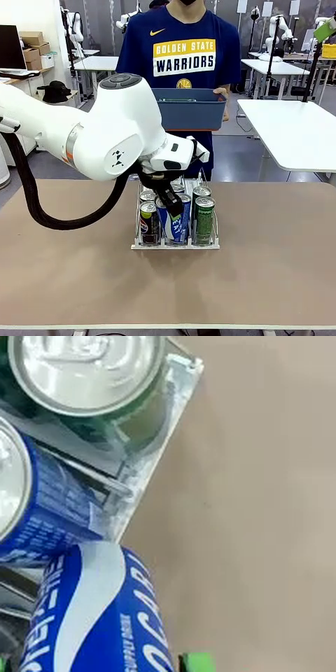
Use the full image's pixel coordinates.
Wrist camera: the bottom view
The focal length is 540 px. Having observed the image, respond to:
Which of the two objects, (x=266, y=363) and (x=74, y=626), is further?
(x=266, y=363)

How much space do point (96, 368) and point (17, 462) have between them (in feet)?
0.136

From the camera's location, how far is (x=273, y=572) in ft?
1.026

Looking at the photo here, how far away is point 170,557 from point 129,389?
0.155 metres

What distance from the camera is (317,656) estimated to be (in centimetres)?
31.1

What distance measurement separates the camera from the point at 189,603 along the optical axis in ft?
1.024

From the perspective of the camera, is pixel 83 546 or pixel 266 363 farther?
pixel 266 363

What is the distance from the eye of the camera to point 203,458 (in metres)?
0.314

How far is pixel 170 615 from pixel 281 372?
0.521 ft

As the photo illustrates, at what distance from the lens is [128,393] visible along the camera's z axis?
17.5 cm

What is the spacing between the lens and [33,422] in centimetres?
30.5

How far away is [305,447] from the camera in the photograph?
31.5cm

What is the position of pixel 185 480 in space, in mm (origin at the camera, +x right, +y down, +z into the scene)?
(10, -14, 314)

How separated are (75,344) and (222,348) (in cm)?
16.1

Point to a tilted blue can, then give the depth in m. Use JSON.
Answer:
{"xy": [96, 660], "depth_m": 0.124}

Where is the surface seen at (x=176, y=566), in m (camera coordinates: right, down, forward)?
(0.005, 0.036, 0.313)

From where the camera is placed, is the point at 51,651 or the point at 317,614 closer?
the point at 51,651

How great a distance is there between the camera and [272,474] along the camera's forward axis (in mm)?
314
